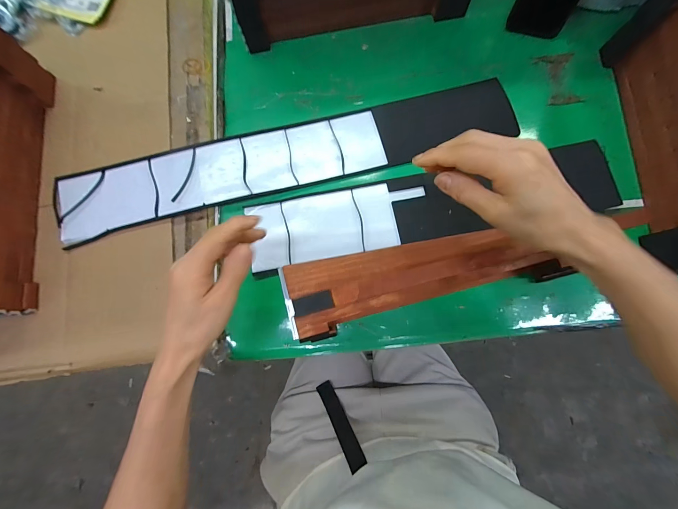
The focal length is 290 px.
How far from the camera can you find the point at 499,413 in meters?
0.94

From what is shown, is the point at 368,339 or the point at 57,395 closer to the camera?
the point at 368,339

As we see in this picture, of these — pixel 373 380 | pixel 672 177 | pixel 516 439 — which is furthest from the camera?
pixel 516 439

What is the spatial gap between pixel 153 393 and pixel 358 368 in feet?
1.21

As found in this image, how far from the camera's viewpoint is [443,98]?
0.43 meters

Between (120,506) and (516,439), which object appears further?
(516,439)

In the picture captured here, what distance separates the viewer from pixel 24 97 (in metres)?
0.41

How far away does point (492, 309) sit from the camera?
372 millimetres

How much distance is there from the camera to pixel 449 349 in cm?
99.5

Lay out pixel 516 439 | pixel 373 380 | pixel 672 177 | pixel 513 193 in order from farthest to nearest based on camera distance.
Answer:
pixel 516 439
pixel 373 380
pixel 672 177
pixel 513 193

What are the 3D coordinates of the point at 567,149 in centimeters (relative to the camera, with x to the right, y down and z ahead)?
(32.3, -14.8, 41.6)

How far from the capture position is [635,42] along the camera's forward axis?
40.1 cm

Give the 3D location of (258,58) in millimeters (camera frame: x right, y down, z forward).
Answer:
(-125, -306, 459)

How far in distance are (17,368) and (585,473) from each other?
4.580 feet

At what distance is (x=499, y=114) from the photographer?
16.53 inches

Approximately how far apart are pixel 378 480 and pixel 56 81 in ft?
2.24

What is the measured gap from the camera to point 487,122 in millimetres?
418

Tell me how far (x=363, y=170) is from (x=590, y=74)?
1.228 ft

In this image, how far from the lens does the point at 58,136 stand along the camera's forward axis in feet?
1.39

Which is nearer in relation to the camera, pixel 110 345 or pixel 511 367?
pixel 110 345

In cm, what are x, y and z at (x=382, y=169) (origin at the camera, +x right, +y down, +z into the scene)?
(6.0, -11.9, 41.1)

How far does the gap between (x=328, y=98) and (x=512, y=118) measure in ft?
0.87

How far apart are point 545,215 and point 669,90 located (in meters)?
0.37
